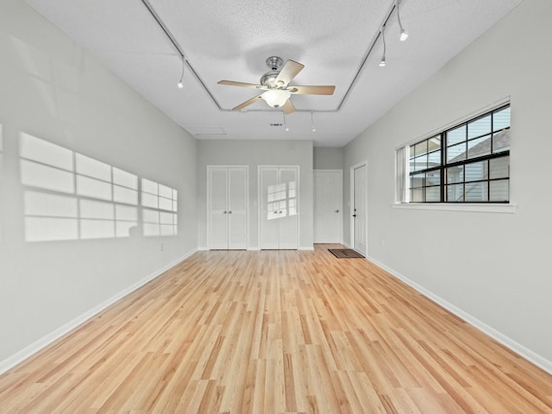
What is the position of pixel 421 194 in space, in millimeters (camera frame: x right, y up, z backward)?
(2058, 180, -3605)

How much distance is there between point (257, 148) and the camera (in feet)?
20.6

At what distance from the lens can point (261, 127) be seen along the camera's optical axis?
17.1 ft

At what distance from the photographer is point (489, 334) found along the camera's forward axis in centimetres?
222

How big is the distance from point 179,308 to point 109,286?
0.87 metres

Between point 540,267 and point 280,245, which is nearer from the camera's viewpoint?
point 540,267

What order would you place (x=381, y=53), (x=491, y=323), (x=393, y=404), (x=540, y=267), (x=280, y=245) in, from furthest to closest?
(x=280, y=245) → (x=381, y=53) → (x=491, y=323) → (x=540, y=267) → (x=393, y=404)

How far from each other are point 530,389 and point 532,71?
2.18 metres

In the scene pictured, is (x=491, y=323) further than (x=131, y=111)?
No

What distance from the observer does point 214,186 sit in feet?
20.8

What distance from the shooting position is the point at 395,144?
159 inches

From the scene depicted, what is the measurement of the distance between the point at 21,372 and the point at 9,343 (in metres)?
0.23

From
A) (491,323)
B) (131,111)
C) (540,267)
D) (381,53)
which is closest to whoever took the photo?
(540,267)

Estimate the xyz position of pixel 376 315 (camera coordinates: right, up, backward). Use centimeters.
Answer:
(104, -112, -264)

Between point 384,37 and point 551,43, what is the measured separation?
1165 millimetres

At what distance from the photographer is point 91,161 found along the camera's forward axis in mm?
2664

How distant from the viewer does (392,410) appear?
1431 millimetres

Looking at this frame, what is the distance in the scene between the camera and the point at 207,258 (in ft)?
17.8

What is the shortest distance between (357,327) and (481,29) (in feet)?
9.50

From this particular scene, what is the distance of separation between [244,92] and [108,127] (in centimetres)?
176

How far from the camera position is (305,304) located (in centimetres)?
292

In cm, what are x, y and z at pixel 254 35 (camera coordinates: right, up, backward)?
(-19, 157, -235)

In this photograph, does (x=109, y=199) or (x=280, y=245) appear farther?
(x=280, y=245)
